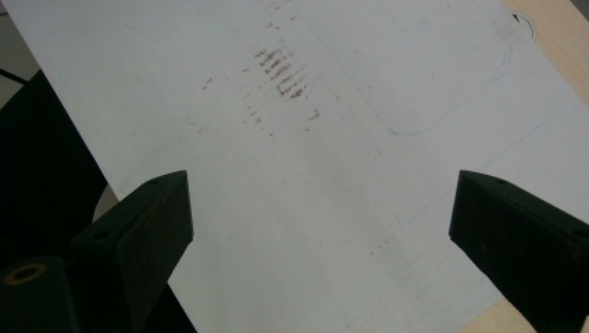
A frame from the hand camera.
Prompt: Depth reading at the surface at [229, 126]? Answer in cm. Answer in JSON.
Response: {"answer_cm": 35.0}

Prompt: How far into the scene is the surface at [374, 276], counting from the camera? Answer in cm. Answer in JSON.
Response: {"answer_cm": 32.8}

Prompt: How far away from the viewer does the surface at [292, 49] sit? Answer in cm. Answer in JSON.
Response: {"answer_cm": 35.8}

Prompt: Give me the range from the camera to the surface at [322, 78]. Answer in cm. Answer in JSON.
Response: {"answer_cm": 35.3}

